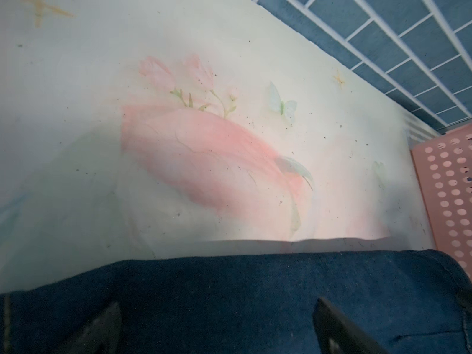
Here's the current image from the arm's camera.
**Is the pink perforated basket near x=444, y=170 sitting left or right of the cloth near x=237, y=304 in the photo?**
right

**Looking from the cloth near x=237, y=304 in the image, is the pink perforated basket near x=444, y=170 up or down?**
up

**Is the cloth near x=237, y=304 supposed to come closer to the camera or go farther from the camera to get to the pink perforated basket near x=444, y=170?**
farther

